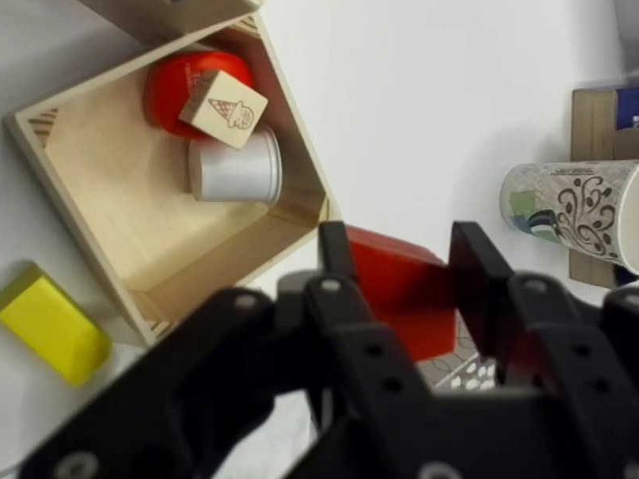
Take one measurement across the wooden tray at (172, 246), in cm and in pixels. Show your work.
Real size ≈ 13.7 cm
Opposite edges: (72, 233), (293, 105)
Apparent size = √((293 − 72)² + (233 − 105)²) = 255 px
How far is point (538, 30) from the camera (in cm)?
51.7
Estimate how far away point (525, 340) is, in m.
0.107
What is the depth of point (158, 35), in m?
0.306
